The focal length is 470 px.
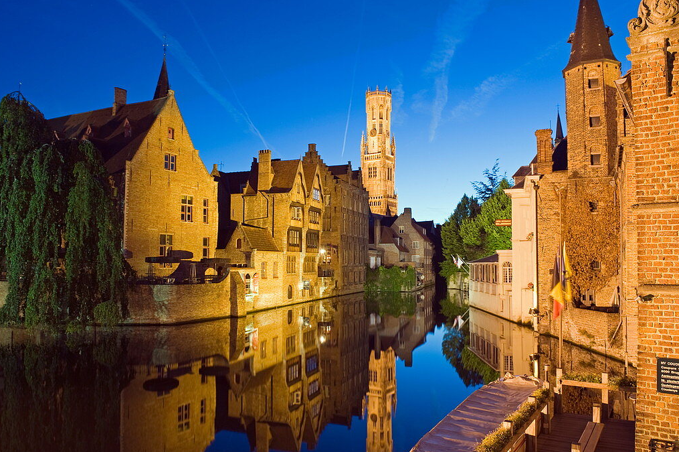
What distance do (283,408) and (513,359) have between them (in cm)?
1109

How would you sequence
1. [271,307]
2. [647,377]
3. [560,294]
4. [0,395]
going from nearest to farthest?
1. [647,377]
2. [0,395]
3. [560,294]
4. [271,307]

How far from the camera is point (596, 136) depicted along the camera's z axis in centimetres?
2740

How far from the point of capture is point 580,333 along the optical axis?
77.3ft

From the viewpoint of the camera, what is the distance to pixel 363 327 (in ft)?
105

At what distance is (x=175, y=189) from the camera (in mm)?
36782

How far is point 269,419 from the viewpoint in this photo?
13.7 m

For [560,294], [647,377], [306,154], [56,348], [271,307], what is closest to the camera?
[647,377]

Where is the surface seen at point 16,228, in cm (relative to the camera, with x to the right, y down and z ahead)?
(-1418, 12, 2057)

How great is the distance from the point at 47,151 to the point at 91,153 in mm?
2043

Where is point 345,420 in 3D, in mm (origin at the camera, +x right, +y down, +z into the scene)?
(180, 5902, 14163)

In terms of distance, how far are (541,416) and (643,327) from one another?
4318mm

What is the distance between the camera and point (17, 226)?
20.5 metres

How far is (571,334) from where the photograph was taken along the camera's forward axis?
2442 cm

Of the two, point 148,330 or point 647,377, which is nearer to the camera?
point 647,377

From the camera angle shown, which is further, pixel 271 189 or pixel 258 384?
pixel 271 189

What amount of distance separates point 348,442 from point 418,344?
50.0ft

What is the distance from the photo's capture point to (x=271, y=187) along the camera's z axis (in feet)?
150

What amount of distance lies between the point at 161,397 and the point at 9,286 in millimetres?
10844

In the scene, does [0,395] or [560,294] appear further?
[560,294]

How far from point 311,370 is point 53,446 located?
402 inches

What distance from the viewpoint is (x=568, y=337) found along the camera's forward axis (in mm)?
24678

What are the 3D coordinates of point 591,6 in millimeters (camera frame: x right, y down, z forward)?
(15264, -13275, 28731)
